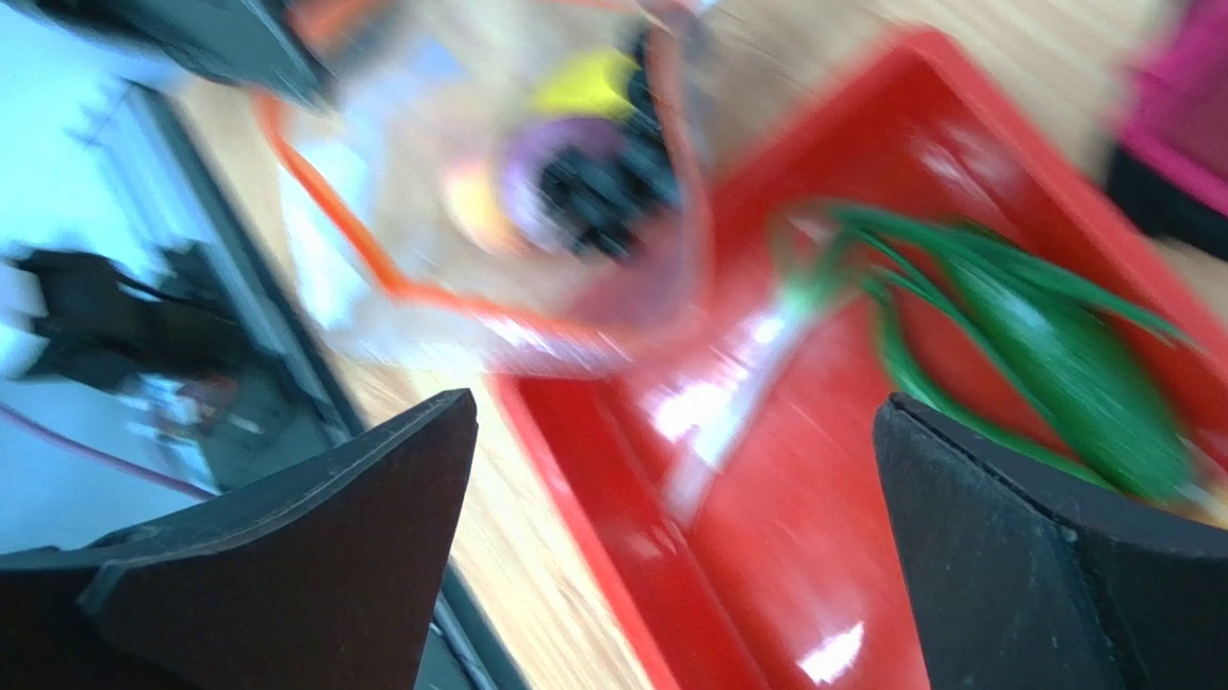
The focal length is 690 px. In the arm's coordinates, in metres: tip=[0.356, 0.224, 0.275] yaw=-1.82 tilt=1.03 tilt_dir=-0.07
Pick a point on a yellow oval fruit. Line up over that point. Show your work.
Yellow oval fruit: pixel (583, 90)
Going straight down, the gripper lands at: (806, 409)
Offset right in the image ≈ -0.103 m
Offset up in the image ≈ 0.170 m
Image right, in the arm's axes = (cos(yaw), sin(yaw)) = (cos(-1.82), sin(-1.82)) = (-0.247, -0.969)
Image up, in the arm's axes = (-sin(yaw), cos(yaw)) = (0.969, -0.247)
Move = offset right · image right + offset up · image up = -0.103 · (-0.247, -0.969) + 0.170 · (0.969, -0.247) = (0.190, 0.058) m
Goal = tip + move = (0.356, 0.224) + (0.190, 0.058) = (0.546, 0.282) m
Length of the move = √(0.190² + 0.058²) = 0.199 m
Lined up already (within 0.02 m)? 0.199 ≥ 0.02, so no
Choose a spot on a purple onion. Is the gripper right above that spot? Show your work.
Purple onion: pixel (588, 133)
Going straight down, the gripper lands at: (806, 409)
Offset right in the image ≈ -0.094 m
Offset up in the image ≈ 0.139 m
Image right, in the arm's axes = (cos(yaw), sin(yaw)) = (cos(-1.82), sin(-1.82)) = (-0.247, -0.969)
Image up, in the arm's axes = (-sin(yaw), cos(yaw)) = (0.969, -0.247)
Move = offset right · image right + offset up · image up = -0.094 · (-0.247, -0.969) + 0.139 · (0.969, -0.247) = (0.158, 0.057) m
Goal = tip + move = (0.356, 0.224) + (0.158, 0.057) = (0.514, 0.281) m
Length of the move = √(0.158² + 0.057²) = 0.168 m
Lined up (within 0.02 m)? 0.168 ≥ 0.02, so no
